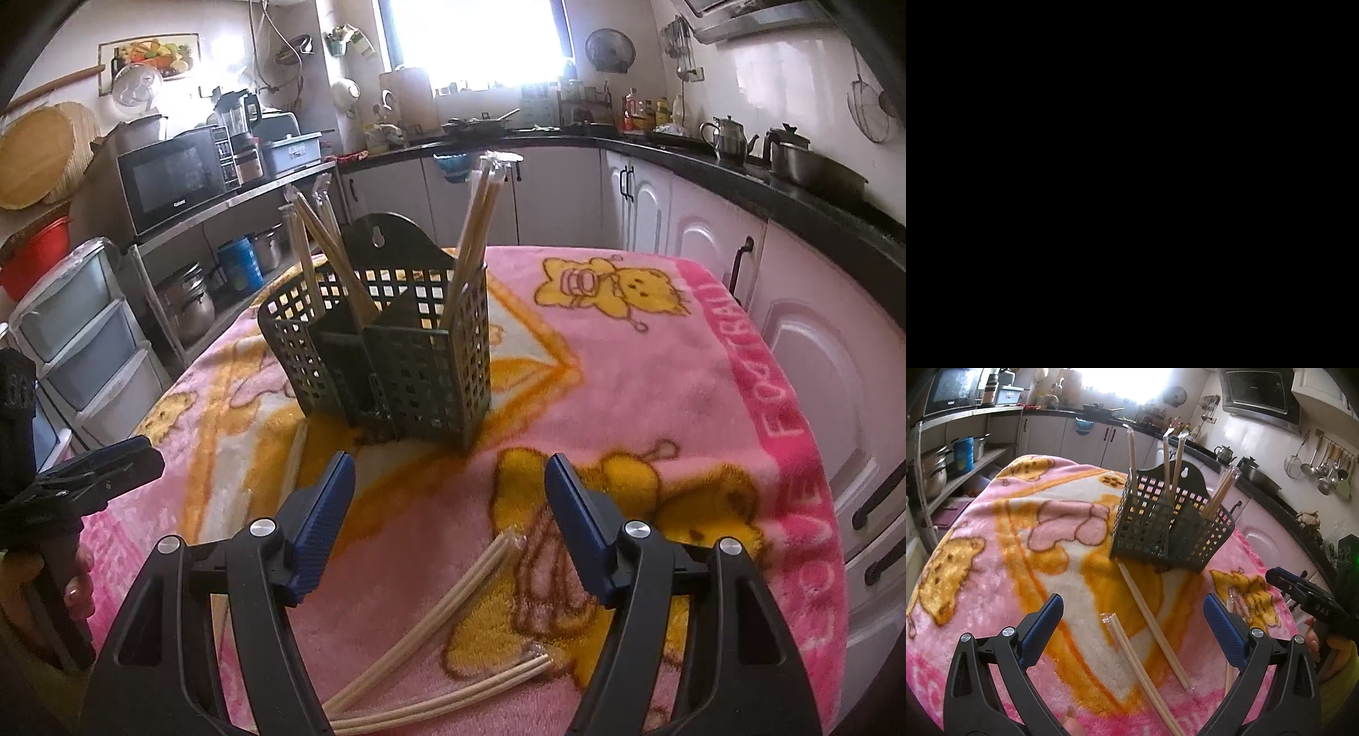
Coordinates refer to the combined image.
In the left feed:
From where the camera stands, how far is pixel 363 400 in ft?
0.912

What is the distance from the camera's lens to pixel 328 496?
94 mm

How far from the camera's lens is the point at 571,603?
0.159 meters

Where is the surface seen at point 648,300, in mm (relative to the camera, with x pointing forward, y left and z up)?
(387, -254, 92)

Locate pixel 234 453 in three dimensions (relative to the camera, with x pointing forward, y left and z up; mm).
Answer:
(290, 213, -80)

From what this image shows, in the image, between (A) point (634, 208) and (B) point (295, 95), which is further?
(B) point (295, 95)

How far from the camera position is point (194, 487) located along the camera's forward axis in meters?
0.259

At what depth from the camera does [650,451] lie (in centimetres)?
22.5

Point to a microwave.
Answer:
[170, 176]

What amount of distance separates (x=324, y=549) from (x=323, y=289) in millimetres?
274

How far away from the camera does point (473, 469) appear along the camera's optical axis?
0.242 meters

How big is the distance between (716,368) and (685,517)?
179mm

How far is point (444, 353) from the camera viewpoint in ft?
0.675

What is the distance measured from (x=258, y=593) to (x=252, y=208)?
1.858 m

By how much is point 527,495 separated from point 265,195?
189.7 cm

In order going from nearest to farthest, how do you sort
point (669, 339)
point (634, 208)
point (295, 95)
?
1. point (669, 339)
2. point (634, 208)
3. point (295, 95)

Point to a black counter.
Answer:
[737, 169]

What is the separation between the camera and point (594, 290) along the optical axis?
1.379ft

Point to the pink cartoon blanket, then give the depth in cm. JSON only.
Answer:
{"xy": [623, 369], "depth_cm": 30.0}
